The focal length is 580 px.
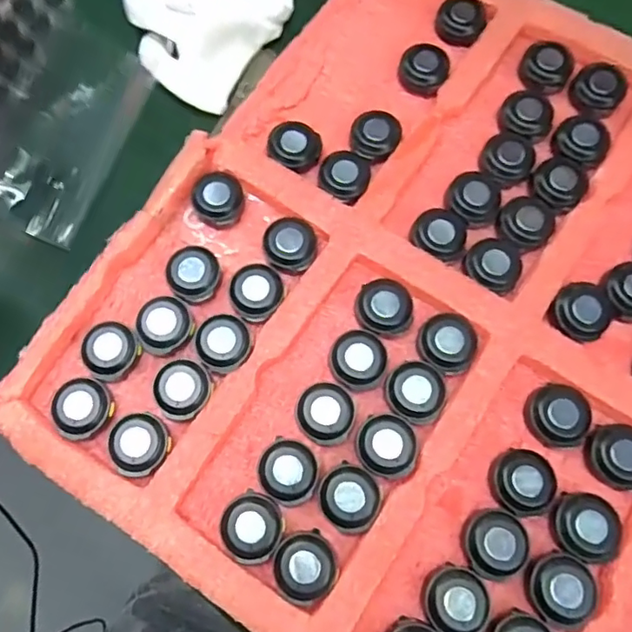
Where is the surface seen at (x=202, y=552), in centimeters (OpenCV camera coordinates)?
(-5.2, 10.9, 26.1)

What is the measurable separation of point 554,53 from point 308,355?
22.8cm

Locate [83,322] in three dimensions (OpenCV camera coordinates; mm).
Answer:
(-124, 4, 301)

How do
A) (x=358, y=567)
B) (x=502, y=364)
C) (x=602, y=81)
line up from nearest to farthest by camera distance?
(x=358, y=567) → (x=502, y=364) → (x=602, y=81)

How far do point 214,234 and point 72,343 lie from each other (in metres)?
0.096

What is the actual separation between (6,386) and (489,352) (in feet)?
0.801

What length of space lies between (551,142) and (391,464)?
0.206 meters

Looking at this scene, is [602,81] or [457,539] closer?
[457,539]

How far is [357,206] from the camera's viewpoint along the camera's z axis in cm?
31.6

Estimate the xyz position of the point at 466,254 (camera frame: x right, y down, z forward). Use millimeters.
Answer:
(79, -32, 307)

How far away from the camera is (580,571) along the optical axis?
26.1 cm

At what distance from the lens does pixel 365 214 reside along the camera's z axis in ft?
1.034

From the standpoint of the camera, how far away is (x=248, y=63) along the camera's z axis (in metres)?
0.362

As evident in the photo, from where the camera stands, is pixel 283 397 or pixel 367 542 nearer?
pixel 367 542

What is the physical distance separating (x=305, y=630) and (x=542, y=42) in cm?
34.9

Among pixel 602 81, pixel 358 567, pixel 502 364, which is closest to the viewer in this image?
pixel 358 567

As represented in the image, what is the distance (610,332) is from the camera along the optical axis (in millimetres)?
308

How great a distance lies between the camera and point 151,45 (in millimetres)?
365

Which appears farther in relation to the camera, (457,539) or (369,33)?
(369,33)

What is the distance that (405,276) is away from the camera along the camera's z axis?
305 millimetres

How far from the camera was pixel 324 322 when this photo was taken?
0.307 meters

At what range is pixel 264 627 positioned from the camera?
252 mm

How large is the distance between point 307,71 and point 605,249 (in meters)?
0.198
